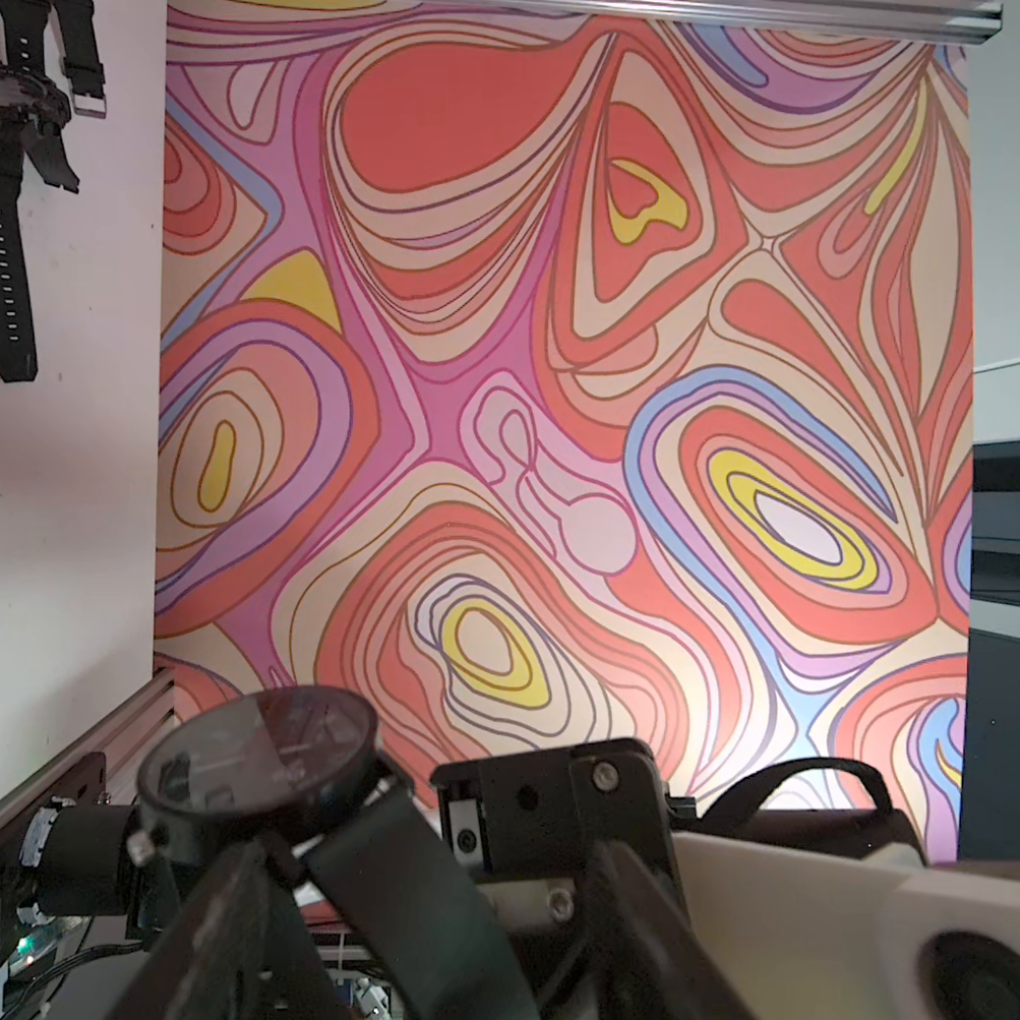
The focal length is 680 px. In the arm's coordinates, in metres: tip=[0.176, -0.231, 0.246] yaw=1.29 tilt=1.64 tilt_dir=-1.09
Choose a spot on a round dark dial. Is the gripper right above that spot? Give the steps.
Round dark dial: pixel (262, 768)
Going straight down, the gripper lands at: (422, 884)
Offset right in the picture: about -0.008 m
Offset up in the picture: about -0.014 m (as if seen from straight overhead; perspective puts the point's pixel above the landing spot)
Picture right, in the arm's axes = (cos(yaw), sin(yaw)) = (cos(1.29), sin(1.29)) = (0.277, 0.961)
Picture up, in the arm's axes = (-sin(yaw), cos(yaw)) = (-0.961, 0.277)
Move = offset right * picture right + offset up * picture up = -0.008 * (0.277, 0.961) + (-0.014) * (-0.961, 0.277) = (0.011, -0.012) m
Goal = tip + move = (0.176, -0.231) + (0.011, -0.012) = (0.187, -0.243) m
Length of the move = sqrt(0.011^2 + (-0.012)^2) = 0.016 m
Lined up (within 0.02 m)? 0.016 < 0.02, so yes
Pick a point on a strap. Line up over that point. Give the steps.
Strap: pixel (413, 937)
Going straight down, the gripper lands at: (422, 884)
Offset right in the picture: about 0.000 m
Offset up in the picture: about 0.006 m (as if seen from straight overhead; perspective puts the point's pixel below the landing spot)
Picture right, in the arm's axes = (cos(yaw), sin(yaw)) = (cos(1.29), sin(1.29)) = (0.277, 0.961)
Picture up, in the arm's axes = (-sin(yaw), cos(yaw)) = (-0.961, 0.277)
Move = offset right * picture right + offset up * picture up = 0.000 * (0.277, 0.961) + 0.006 * (-0.961, 0.277) = (-0.006, 0.002) m
Goal = tip + move = (0.176, -0.231) + (-0.006, 0.002) = (0.170, -0.229) m
Length of the move = sqrt((-0.006)^2 + 0.002^2) = 0.006 m
Lined up to begin with (within 0.02 m)? 0.006 < 0.02, so yes
